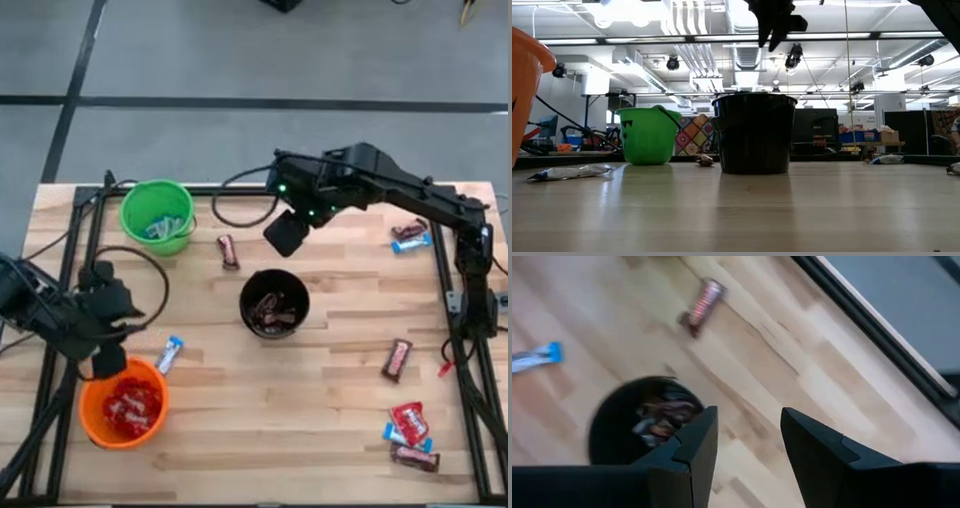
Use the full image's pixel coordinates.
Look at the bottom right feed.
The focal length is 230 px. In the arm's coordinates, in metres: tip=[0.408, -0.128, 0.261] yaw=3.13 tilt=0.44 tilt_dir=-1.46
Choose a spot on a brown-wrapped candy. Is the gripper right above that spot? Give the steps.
Brown-wrapped candy: pixel (702, 299)
Spot straight below the gripper: (751, 404)
Error right in the picture ≈ -0.075 m
Error up in the picture ≈ 0.162 m
Picture right, in the arm's axes = (cos(yaw), sin(yaw)) = (cos(3.13), sin(3.13)) = (-1.000, 0.012)
Picture up, in the arm's axes = (-sin(yaw), cos(yaw)) = (-0.012, -1.000)
Move = error right × picture right + error up × picture up = -0.075 × (-1.000, 0.012) + 0.162 × (-0.012, -1.000) = (0.073, -0.163) m
Target = tip + move = (0.408, -0.128) + (0.073, -0.163) = (0.481, -0.291) m
Length of the move = √(0.073² + (-0.163)²) = 0.179 m
Lined up (within 0.02 m)? 0.179 ≥ 0.02, so no
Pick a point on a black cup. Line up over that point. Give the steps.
Black cup: pixel (646, 422)
Spot straight below the gripper: (751, 404)
Error right in the picture ≈ -0.159 m
Error up in the picture ≈ -0.027 m
Picture right, in the arm's axes = (cos(yaw), sin(yaw)) = (cos(3.13), sin(3.13)) = (-1.000, 0.012)
Picture up, in the arm's axes = (-sin(yaw), cos(yaw)) = (-0.012, -1.000)
Move = error right × picture right + error up × picture up = -0.159 × (-1.000, 0.012) + (-0.027) × (-0.012, -1.000) = (0.159, 0.025) m
Target = tip + move = (0.408, -0.128) + (0.159, 0.025) = (0.567, -0.103) m
Length of the move = √(0.159² + 0.025²) = 0.161 m
Lined up already (within 0.02 m)? 0.161 ≥ 0.02, so no
